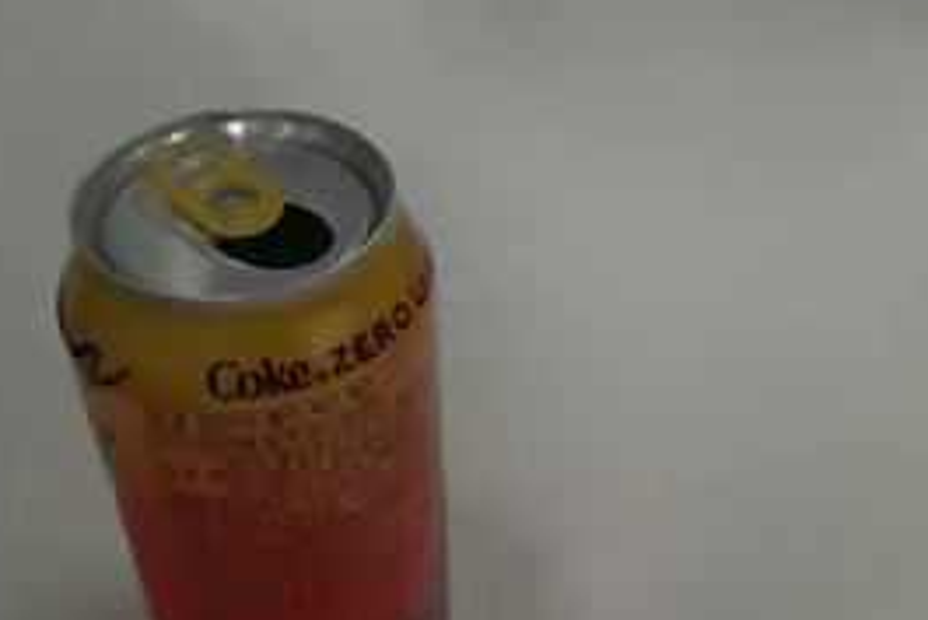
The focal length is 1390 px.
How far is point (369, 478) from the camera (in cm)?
24.5
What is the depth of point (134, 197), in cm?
23.2
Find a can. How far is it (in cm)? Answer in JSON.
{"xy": [253, 355], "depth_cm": 21.8}
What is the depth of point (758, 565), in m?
0.338
